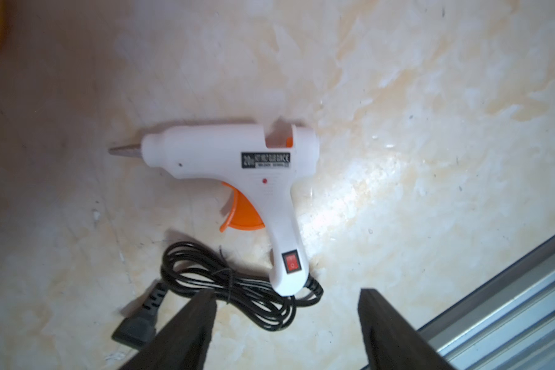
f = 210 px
From the end effector fingertips to the glue gun it is 3.2 inches.
